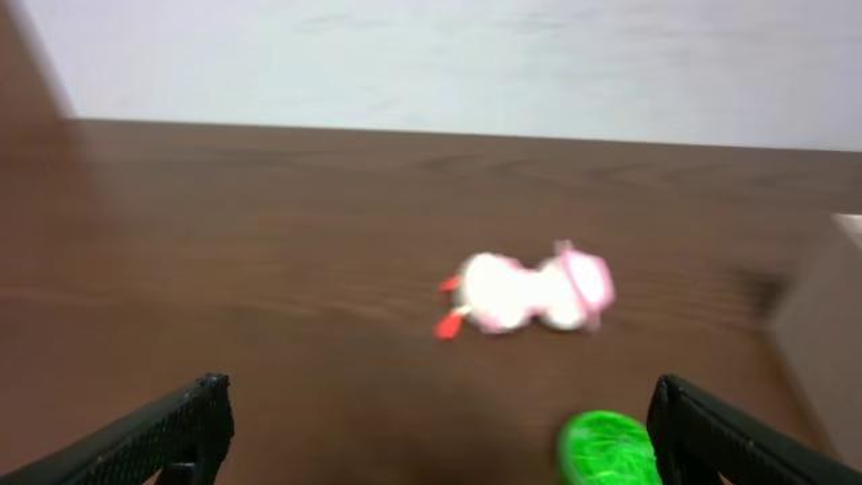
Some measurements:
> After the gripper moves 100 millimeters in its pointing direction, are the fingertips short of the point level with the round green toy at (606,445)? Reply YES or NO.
NO
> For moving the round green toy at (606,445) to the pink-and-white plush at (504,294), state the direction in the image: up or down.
up
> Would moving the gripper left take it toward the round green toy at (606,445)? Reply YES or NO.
NO
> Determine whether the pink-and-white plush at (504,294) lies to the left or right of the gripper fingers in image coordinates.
right
